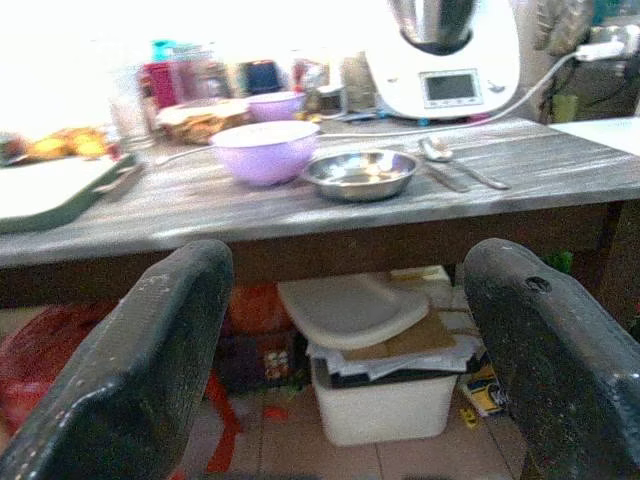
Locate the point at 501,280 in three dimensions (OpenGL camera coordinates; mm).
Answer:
(37, -8, -83)

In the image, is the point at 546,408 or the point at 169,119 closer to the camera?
the point at 546,408

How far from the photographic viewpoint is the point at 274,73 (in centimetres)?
96.8

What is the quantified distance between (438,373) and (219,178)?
610 millimetres

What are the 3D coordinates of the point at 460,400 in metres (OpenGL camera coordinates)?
(0.350, -0.406, -1.018)

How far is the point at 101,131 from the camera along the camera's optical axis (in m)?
0.767

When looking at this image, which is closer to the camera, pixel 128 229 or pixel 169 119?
pixel 128 229

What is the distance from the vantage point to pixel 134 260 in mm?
437

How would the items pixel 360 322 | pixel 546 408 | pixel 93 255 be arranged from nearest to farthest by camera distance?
pixel 546 408
pixel 93 255
pixel 360 322

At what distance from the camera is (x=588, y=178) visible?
1.539 ft

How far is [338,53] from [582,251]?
2.254 feet

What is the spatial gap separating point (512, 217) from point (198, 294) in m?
0.446

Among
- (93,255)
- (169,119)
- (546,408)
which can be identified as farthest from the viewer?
(169,119)

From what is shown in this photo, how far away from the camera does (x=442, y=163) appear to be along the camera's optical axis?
558 millimetres

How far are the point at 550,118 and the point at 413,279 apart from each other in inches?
20.65

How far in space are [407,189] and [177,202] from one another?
284 mm

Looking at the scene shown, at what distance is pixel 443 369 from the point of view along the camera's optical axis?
0.858 m

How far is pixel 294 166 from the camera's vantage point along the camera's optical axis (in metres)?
0.514

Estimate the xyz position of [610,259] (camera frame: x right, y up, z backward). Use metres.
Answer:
(0.358, -0.025, -0.499)

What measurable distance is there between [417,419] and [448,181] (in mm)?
656

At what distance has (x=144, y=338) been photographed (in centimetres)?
6.0

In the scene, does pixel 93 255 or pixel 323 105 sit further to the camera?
pixel 323 105

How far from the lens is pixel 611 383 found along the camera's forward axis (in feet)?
0.179
